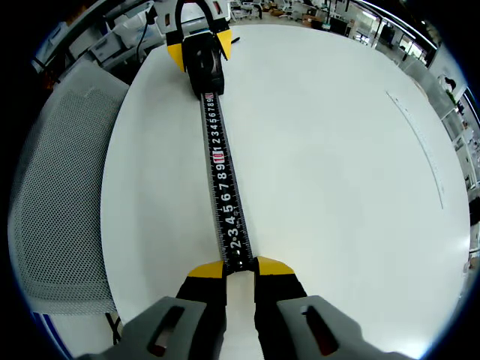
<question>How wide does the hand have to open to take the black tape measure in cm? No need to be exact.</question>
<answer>The black tape measure: about 2 cm.</answer>
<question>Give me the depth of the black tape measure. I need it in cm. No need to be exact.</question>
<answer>It's roughly 12 cm from the lens.</answer>
